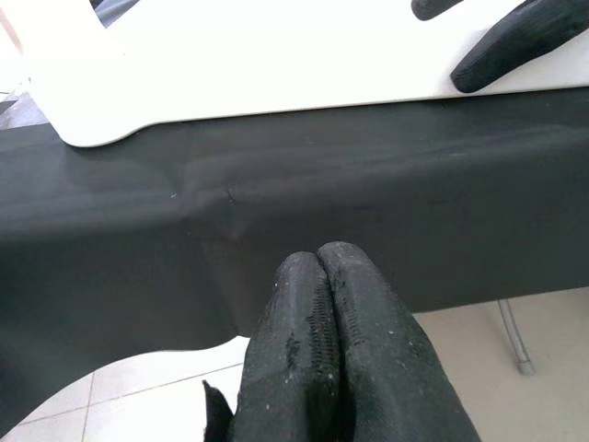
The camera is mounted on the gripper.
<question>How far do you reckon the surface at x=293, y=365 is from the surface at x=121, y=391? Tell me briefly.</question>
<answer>Close to 97 cm.</answer>
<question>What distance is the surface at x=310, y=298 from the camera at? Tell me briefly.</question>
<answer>Somewhere near 7 cm.</answer>
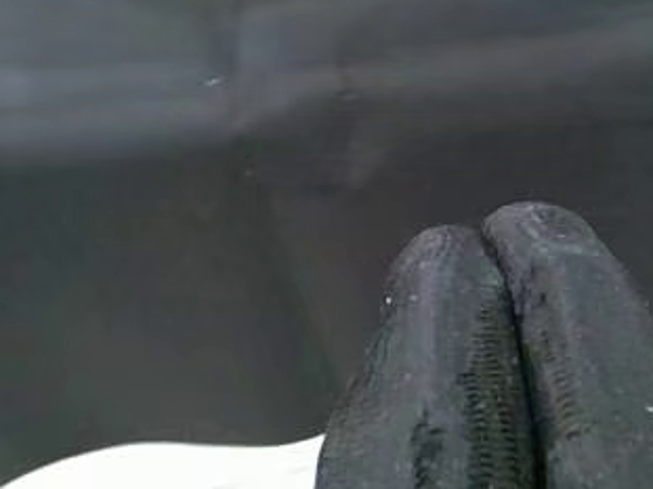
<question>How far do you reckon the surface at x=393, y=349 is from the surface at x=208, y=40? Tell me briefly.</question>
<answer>Close to 15 cm.</answer>
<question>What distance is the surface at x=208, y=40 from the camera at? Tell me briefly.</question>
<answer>Somewhere near 20 cm.</answer>
